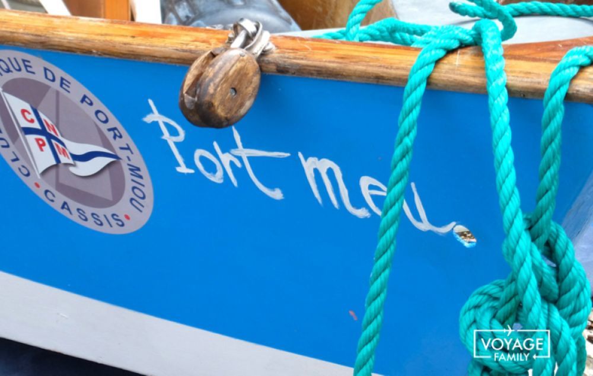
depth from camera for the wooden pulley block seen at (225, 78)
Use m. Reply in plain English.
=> Depth: 1.07 metres.
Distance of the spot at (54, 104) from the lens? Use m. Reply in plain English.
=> 1.29 metres or so.
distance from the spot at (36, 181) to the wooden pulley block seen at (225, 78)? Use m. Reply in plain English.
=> Around 0.44 metres, point to point.
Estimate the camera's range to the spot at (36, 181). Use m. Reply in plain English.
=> Estimated at 1.39 metres.
